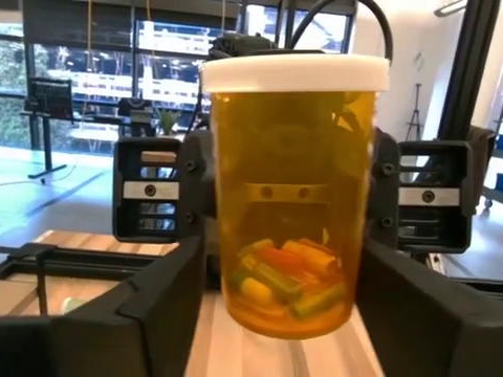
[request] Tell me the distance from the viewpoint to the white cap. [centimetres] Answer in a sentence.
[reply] The camera is separated from the white cap by 6.9 cm.
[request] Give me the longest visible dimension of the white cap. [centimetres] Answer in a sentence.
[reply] Measured along its longest side, the white cap is about 4.2 cm.
